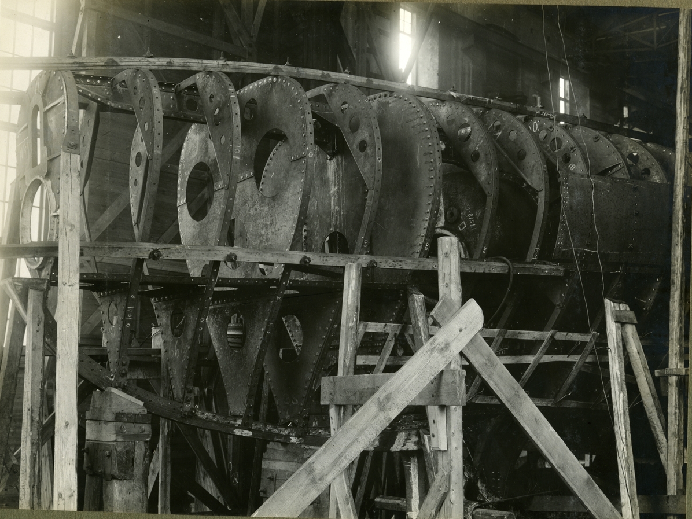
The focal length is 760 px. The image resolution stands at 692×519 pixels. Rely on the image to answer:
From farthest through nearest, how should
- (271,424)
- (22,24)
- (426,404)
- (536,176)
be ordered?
(536,176)
(271,424)
(22,24)
(426,404)

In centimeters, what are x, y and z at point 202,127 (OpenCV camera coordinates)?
(-127, -116, 671)

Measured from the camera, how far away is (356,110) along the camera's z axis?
20.2 ft

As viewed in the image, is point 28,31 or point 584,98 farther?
point 584,98

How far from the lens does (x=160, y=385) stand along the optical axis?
7.04m

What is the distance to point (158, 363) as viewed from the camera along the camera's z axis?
679 cm

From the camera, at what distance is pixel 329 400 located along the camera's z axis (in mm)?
4352

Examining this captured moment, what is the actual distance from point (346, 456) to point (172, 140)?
5.83 meters

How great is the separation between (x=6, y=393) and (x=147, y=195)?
157 cm

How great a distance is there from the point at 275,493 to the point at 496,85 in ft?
19.7

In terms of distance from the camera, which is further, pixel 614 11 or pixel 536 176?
pixel 536 176

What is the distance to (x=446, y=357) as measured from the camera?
12.5 feet

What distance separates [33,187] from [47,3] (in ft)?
3.88

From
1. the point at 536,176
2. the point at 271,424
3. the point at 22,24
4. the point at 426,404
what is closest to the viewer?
the point at 426,404

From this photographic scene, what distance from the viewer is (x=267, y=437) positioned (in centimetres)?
572

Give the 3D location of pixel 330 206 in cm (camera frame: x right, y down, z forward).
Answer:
(-14, -49, 701)

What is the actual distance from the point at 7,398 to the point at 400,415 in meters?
2.50

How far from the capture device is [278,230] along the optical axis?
19.4ft

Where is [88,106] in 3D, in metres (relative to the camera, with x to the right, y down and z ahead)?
(-2.12, -1.26, 6.27)

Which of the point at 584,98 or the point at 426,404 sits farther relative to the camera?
the point at 584,98

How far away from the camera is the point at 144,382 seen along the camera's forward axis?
25.9ft

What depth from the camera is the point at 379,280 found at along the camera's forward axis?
7.02 meters

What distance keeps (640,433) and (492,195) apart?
237 cm
